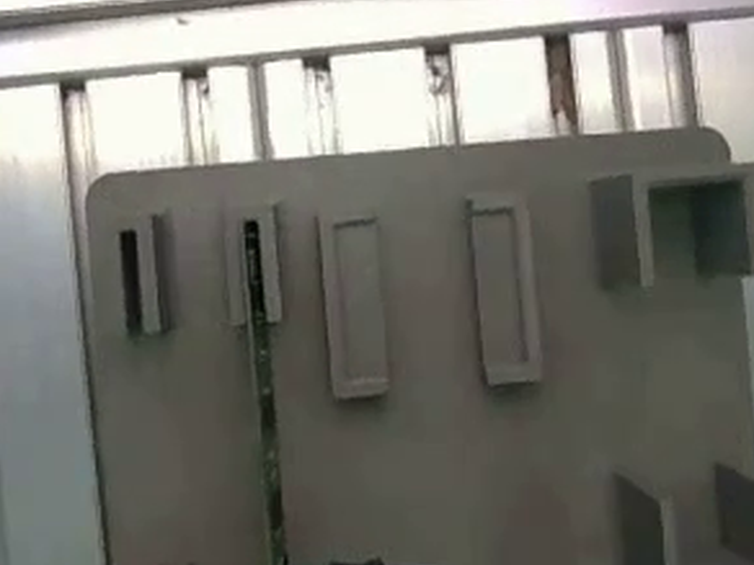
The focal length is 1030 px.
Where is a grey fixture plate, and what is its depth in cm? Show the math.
Position in the image: (509, 326)
Opposite edges: (101, 466), (753, 415)
Span in the image = √((753 − 101)² + (466 − 415)²) = 654 px
True span ≈ 20.9 cm
Depth = focal length × true span / span in the image = 1030 × 20.9 / 654 = 32.9 cm
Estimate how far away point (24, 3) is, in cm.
33.2
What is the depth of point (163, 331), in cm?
32.3
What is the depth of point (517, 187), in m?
0.327
